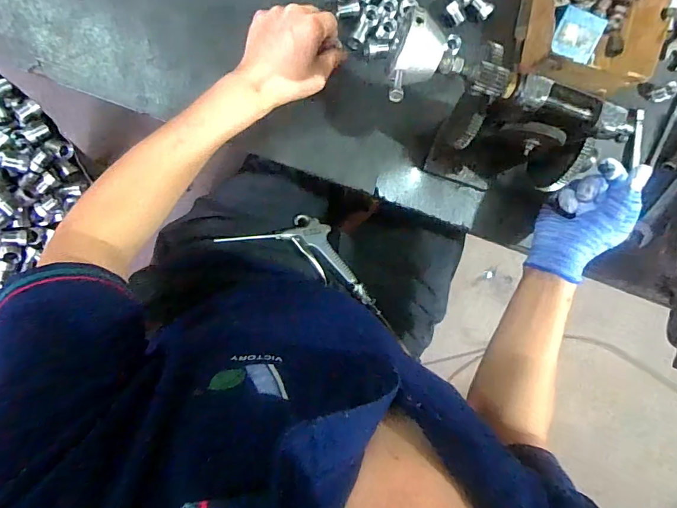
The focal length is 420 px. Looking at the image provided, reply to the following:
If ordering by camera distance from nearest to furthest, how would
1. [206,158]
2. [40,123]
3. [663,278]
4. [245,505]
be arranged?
[245,505] → [206,158] → [40,123] → [663,278]

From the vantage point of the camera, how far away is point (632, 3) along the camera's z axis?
1.672ft

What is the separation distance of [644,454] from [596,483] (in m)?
0.158

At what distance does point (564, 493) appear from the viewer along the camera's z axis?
0.717ft

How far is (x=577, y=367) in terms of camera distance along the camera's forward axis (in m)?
1.298

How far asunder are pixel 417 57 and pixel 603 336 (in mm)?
1223

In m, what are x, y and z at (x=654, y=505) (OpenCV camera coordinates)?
(0.946, 0.756, 1.345)

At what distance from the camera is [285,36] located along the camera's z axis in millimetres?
370

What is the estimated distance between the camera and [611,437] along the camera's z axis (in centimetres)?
130.7

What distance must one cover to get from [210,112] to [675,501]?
175.3 centimetres

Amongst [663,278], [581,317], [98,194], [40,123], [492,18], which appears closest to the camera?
[98,194]

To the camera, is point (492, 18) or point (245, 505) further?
point (492, 18)

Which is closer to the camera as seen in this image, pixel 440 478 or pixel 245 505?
pixel 245 505

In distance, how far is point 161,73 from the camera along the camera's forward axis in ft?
1.422

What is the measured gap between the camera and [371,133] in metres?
0.478

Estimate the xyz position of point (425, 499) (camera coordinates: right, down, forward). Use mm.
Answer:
(43, 123, 215)

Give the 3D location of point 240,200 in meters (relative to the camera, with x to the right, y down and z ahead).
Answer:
(-0.143, -0.078, 0.602)

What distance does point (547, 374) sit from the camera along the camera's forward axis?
1.538ft

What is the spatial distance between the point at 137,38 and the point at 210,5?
0.083 metres

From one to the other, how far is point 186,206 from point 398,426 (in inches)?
19.93

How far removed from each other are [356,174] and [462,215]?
13.8 centimetres

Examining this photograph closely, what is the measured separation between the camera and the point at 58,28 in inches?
16.13

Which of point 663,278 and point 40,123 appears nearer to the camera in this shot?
point 40,123
